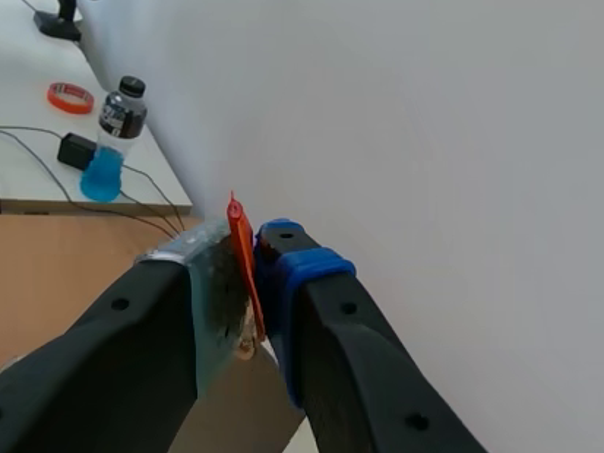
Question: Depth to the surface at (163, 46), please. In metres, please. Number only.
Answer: 1.232

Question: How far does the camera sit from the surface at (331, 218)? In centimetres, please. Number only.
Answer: 84.3

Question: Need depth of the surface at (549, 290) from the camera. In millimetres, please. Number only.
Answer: 594

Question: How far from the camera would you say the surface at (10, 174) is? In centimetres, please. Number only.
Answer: 94.8

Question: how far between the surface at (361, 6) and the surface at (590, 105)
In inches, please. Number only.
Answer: 14.2

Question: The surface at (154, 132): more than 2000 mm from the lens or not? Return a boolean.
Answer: False

